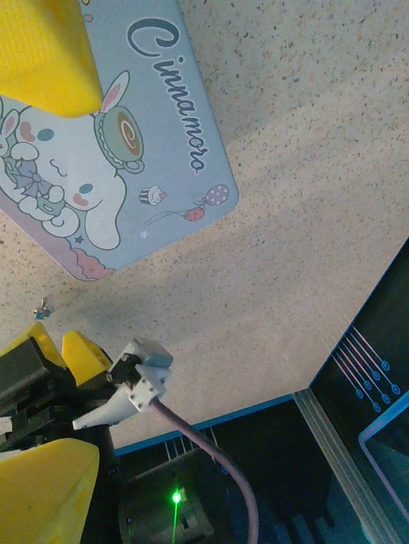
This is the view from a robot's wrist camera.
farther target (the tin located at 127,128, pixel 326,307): Pixel 326,307.
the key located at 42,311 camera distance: 0.340m.
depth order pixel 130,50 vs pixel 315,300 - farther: Pixel 315,300.
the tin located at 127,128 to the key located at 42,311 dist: 0.240m.
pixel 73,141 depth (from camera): 0.169m.
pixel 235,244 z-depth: 0.373m.
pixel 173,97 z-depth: 0.169m.
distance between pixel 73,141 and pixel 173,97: 0.056m.
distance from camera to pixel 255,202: 0.339m.
